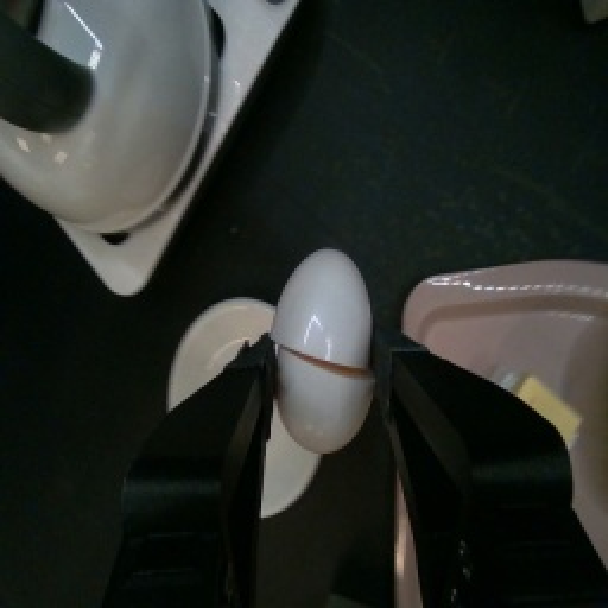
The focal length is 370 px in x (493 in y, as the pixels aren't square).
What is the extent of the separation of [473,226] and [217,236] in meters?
0.14

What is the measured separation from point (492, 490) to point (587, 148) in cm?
16.3

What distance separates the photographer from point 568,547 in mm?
67

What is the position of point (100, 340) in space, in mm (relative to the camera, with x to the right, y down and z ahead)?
(-136, 18, 248)

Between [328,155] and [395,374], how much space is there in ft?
0.40

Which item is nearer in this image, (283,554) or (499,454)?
(499,454)

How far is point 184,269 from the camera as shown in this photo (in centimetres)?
23.1

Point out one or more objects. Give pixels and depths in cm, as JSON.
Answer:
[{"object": "white egg", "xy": [321, 350], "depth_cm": 12.1}, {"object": "small plate", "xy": [212, 359], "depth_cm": 21.8}]

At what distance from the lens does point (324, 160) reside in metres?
0.21

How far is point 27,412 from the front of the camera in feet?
0.87

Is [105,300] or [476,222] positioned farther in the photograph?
[105,300]

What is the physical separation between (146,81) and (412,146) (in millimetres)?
129

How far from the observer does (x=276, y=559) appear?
0.21m

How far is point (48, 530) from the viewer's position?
0.26 metres

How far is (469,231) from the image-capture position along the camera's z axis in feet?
0.61

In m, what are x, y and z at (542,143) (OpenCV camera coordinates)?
(0.115, -0.058, 0.178)

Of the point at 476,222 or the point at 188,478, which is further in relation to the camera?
the point at 476,222

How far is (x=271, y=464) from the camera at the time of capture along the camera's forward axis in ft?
0.70
